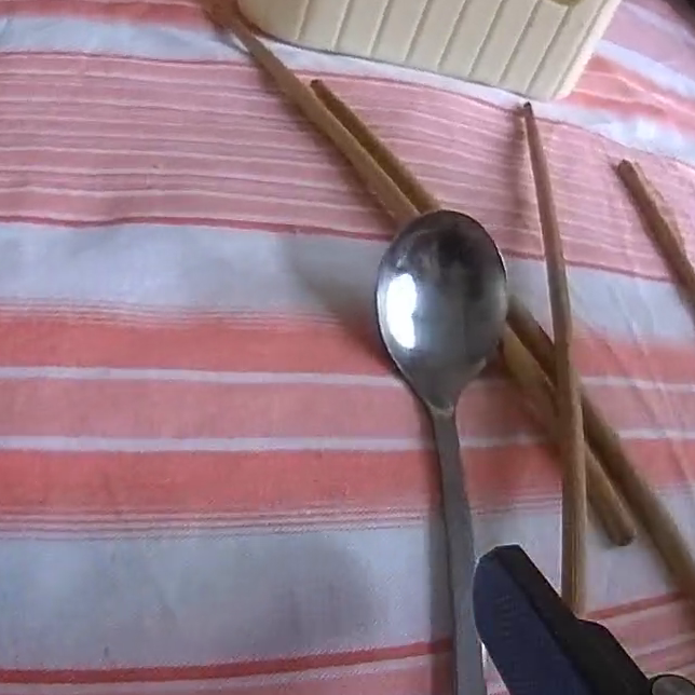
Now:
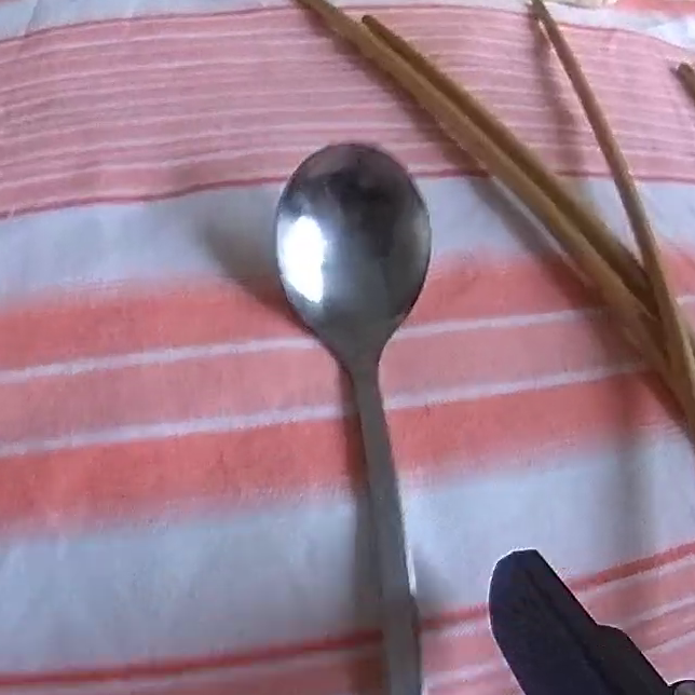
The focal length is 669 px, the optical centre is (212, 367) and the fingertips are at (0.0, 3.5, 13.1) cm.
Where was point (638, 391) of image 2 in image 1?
[534, 462]
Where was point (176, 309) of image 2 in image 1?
[85, 331]
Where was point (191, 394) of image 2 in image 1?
[97, 413]
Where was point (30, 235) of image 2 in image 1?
out of view
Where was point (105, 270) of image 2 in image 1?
[21, 286]
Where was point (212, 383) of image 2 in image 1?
[115, 405]
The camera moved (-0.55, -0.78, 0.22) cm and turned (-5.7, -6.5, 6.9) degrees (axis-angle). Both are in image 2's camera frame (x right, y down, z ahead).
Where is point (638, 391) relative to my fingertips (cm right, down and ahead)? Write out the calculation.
Match in image 1: (534, 462)
Lens distortion: large, but it mostly cancels out here
With the camera's turn undone = (534, 462) rotated by (5.7, 6.5, -6.9) degrees = (636, 353)
Parallax in y = 353 − 391 = -38 px
Pixels from centre = 353 − 367 = -14 px
Depth = (focal length × move down − pixels from centre × move ahead) / parallax = (669 × (-0.78) − (-14) × 0.22) / (-38) = (-521.82 − (-3.08)) / (-38) = -518.74 / (-38) = 13.7 cm
Right of the camera ≈ 10.2 cm
Down from the camera ≈ 0.6 cm
From the fingertips = (right, down, depth) − fingertips = (10.2, 0.6, 13.7) − (0.0, 3.5, 13.1) = (10.2, -2.9, 0.6) cm
Would the fingertips close on that exact spot? no
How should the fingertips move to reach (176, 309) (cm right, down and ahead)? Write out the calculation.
Match in image 1: (85, 331)
Lens distortion: small
With the camera's turn undone = (85, 331) rotated by (5.7, 6.5, -6.9) degrees = (154, 276)
Parallax in y = 276 − 309 = -33 px
Pixels from centre = 276 − 367 = -91 px
Depth = (focal length × move down − pixels from centre × move ahead) / parallax = (669 × (-0.78) − (-91) × 0.22) / (-33) = (-521.82 − (-20.02)) / (-33) = -501.8 / (-33) = 15.2 cm
Right of the camera = (x − centre x) × depth / focal length = (176 − 212) × 15.2 / 669 = -0.8 cm
Down from the camera = (y − centre y) × depth / focal length = (309 − 367) × 15.2 / 669 = -1.3 cm
From the fingertips = (right, down, depth) − fingertips = (-0.8, -1.3, 15.2) − (0.0, 3.5, 13.1) = (-0.8, -4.8, 2.1) cm
Would the fingertips close on that exact spot? no
